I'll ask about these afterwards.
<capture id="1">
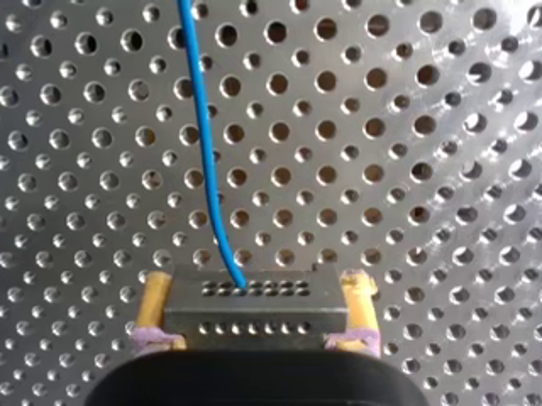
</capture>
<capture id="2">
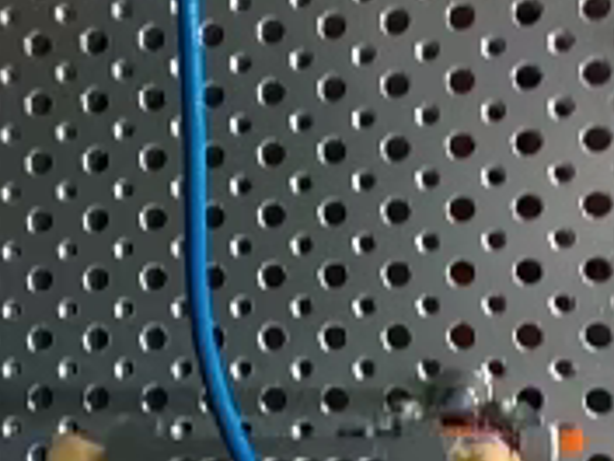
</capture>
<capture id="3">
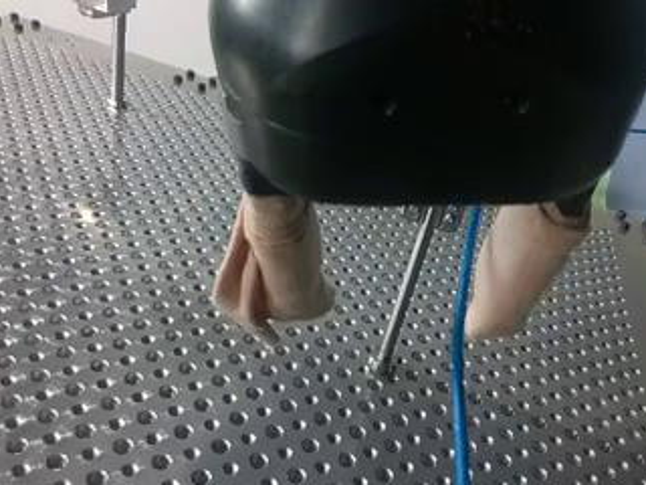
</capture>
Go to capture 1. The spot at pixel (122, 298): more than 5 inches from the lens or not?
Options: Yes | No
Yes

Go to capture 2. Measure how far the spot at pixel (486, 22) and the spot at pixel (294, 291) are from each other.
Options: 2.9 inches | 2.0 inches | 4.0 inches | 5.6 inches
4.0 inches

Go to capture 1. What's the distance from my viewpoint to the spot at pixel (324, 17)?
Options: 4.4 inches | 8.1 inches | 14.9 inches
8.1 inches

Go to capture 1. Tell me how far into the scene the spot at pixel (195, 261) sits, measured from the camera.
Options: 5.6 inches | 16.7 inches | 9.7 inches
9.7 inches

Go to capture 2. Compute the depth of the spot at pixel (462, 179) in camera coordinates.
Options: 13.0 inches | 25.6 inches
13.0 inches

